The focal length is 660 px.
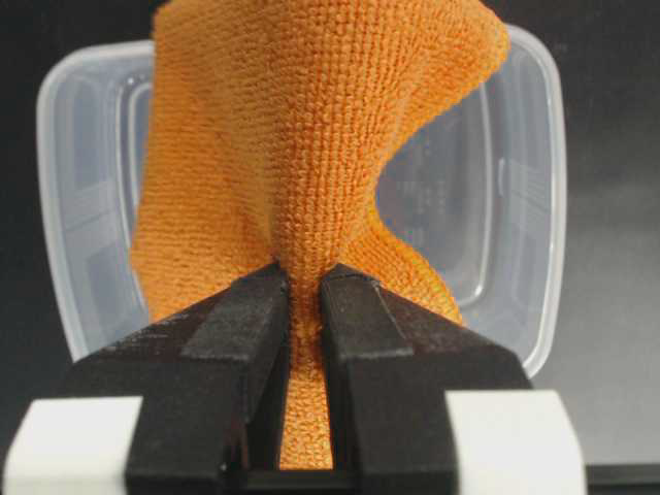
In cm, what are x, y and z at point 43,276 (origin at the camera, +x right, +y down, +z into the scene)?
(-14.4, 1.8, 34.3)

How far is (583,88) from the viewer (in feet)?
1.00

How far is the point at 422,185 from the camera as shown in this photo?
31.6 cm

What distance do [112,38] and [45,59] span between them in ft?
0.12

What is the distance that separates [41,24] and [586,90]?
0.26m

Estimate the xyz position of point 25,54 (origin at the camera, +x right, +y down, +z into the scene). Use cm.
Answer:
(-13.9, -9.0, 31.0)

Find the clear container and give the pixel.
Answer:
[536, 206]

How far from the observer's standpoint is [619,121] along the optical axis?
1.014 feet

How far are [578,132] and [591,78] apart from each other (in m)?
0.03

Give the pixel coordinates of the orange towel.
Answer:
(310, 135)

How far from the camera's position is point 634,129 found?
0.31m

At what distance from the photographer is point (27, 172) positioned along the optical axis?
32.7cm

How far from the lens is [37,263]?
1.117ft

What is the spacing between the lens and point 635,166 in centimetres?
31.4

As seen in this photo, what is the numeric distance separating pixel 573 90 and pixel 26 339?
1.008ft

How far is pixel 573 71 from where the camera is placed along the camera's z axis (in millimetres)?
305
